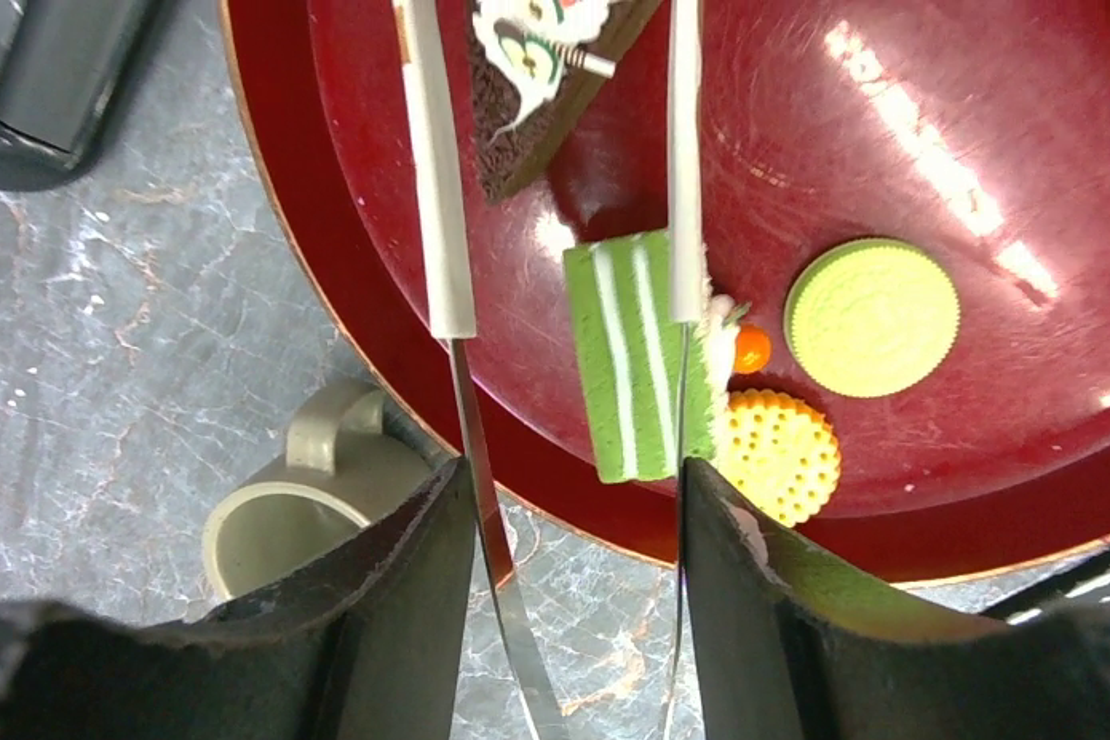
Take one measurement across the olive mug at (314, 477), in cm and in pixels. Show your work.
Real size ~ 6.3 cm
Edges: (203, 549), (384, 433)
Size in pixels = sqrt((384 - 203)**2 + (549 - 433)**2) = 215 px
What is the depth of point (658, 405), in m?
0.180
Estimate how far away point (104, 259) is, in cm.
23.2
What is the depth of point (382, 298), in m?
0.209
